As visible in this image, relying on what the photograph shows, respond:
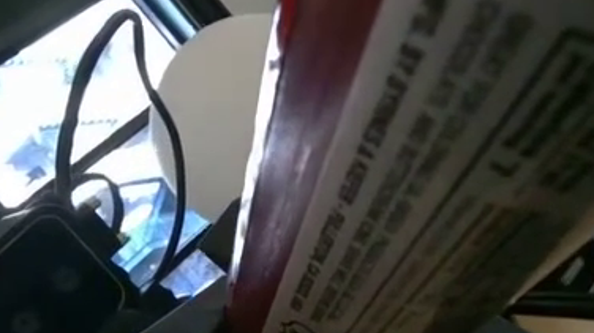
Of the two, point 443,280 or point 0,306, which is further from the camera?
point 0,306

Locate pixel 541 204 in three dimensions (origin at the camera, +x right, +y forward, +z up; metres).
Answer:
(0.024, 0.051, -0.004)

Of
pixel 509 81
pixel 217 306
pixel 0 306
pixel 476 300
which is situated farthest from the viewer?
pixel 0 306

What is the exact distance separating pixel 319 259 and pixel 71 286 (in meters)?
0.135

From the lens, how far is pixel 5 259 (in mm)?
155

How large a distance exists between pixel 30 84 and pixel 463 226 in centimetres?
289.7

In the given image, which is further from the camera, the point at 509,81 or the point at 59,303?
the point at 59,303

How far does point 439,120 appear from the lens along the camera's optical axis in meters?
0.047

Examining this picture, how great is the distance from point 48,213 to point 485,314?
0.151m

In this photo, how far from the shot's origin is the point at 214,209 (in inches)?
16.68

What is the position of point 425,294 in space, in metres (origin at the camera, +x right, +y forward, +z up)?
(0.016, 0.063, -0.016)

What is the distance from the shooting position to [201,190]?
16.96 inches

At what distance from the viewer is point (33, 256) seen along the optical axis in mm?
162

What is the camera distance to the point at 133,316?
0.181 m

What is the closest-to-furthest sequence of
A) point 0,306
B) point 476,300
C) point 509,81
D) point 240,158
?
point 509,81 → point 476,300 → point 0,306 → point 240,158

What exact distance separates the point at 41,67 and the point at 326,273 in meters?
2.908

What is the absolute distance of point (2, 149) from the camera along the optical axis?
2.470m

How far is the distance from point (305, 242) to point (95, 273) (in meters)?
0.137

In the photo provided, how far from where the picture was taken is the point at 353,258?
0.204ft

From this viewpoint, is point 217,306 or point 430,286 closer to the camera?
point 430,286

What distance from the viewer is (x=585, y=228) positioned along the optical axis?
55 millimetres

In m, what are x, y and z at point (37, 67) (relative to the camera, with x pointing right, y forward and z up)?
(-1.340, 2.592, 0.513)
